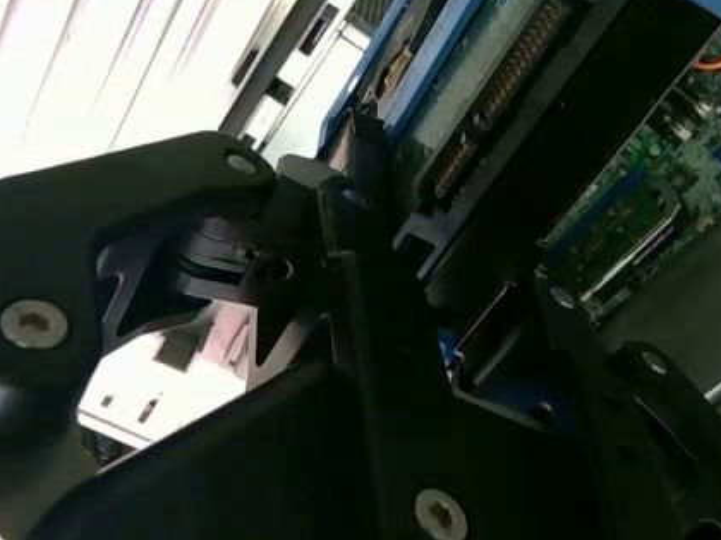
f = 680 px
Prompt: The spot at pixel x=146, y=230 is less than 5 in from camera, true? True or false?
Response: true

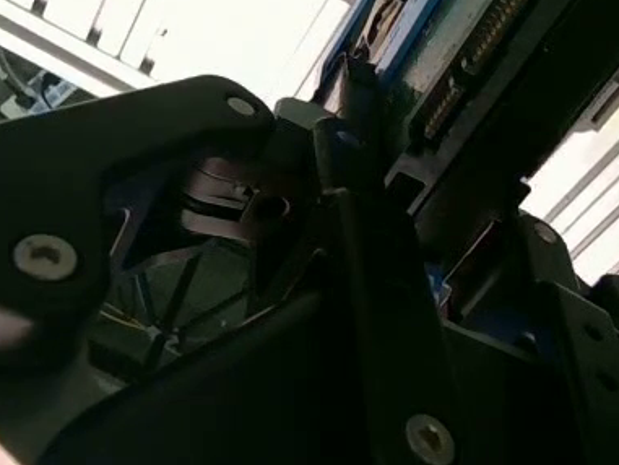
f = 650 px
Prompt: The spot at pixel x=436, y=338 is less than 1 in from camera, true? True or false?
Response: false

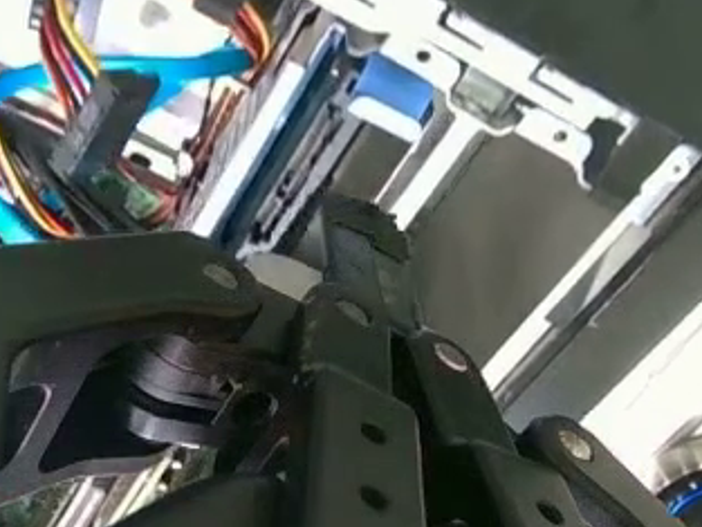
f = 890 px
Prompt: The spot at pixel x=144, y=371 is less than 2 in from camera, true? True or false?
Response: false

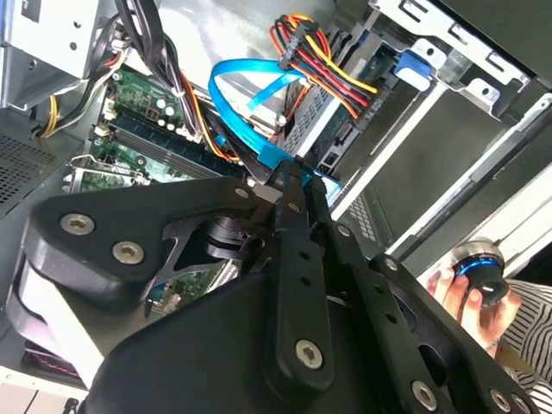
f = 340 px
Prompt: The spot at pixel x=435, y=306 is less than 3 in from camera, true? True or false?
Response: false

